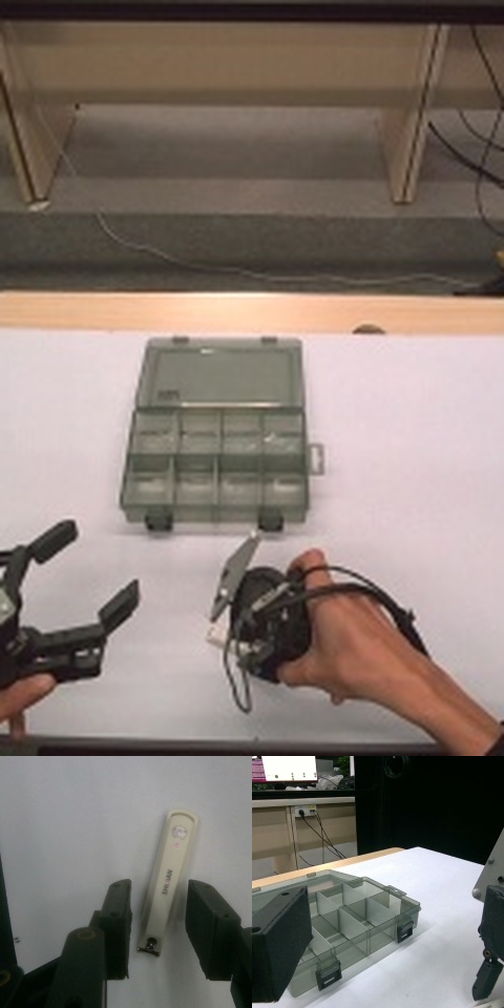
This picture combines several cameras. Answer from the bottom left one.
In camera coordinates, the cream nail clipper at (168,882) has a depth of 10.8 centimeters.
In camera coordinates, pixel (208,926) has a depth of 7.3 centimeters.
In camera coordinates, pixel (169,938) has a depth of 11.1 centimeters.
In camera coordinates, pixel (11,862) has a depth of 12.0 centimeters.
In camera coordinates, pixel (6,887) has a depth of 12.0 centimeters.
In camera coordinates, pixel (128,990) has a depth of 11.2 centimeters.
